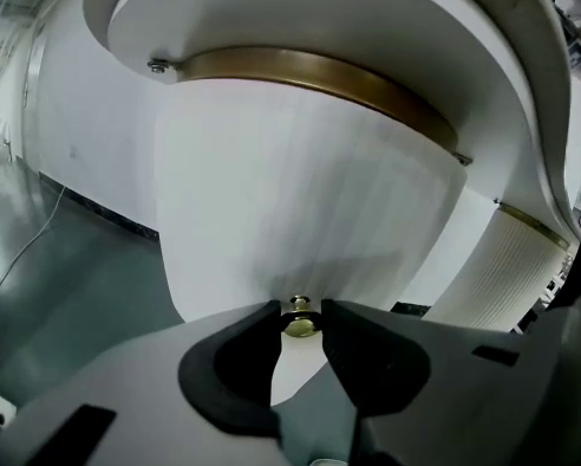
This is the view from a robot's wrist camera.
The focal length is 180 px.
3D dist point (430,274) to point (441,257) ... 9.9 centimetres
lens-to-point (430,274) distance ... 66.1 centimetres
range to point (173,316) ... 66.6 centimetres
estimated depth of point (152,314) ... 64.2 centimetres
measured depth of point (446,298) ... 57.7 centimetres
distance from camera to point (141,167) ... 68.6 centimetres
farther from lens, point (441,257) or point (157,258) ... point (157,258)
